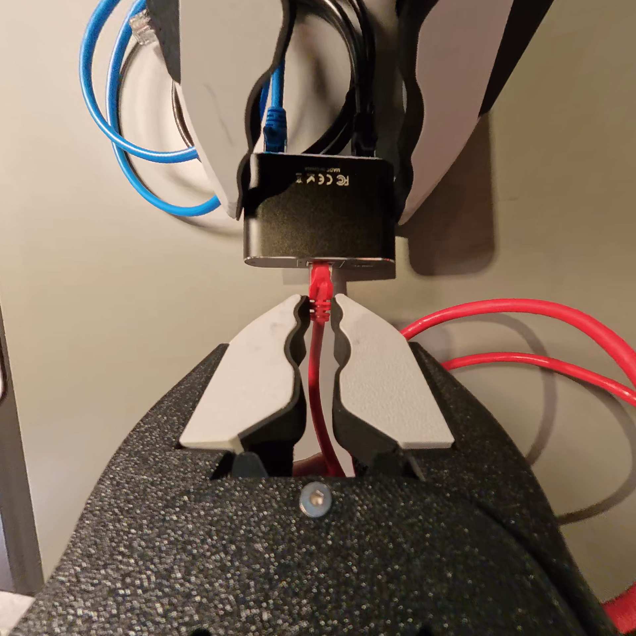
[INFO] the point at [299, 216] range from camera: 12.6 cm
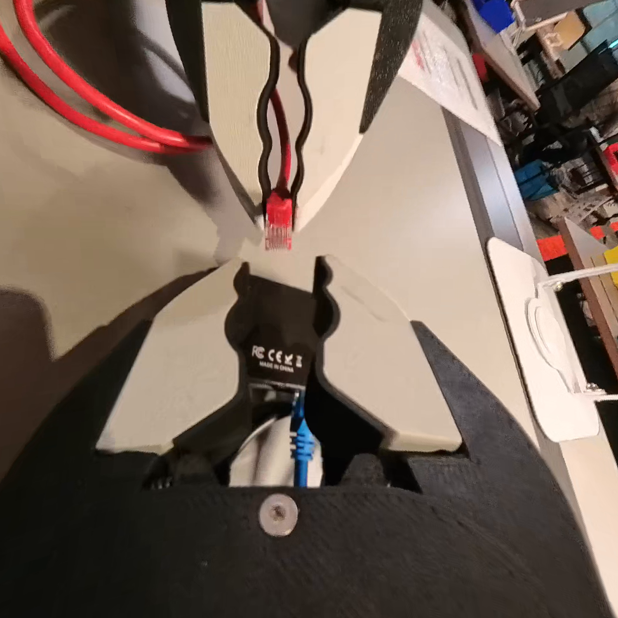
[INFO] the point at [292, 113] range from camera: 25.4 cm
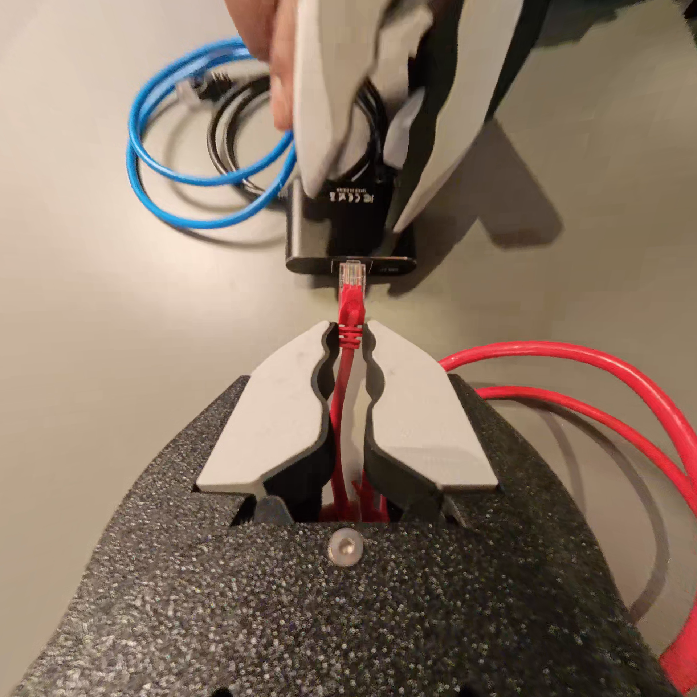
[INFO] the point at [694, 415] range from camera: 15.8 cm
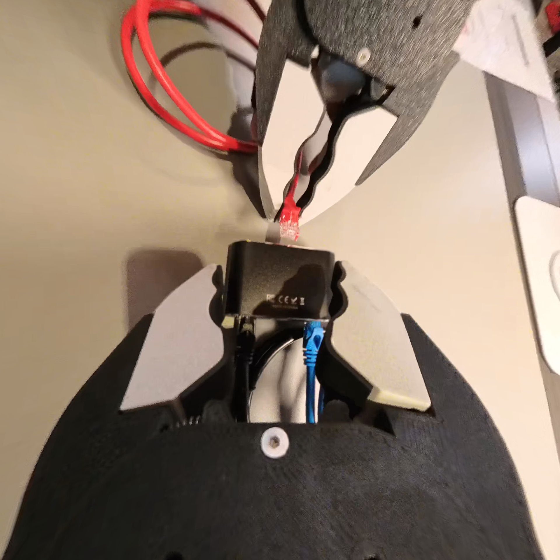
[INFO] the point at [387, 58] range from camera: 11.0 cm
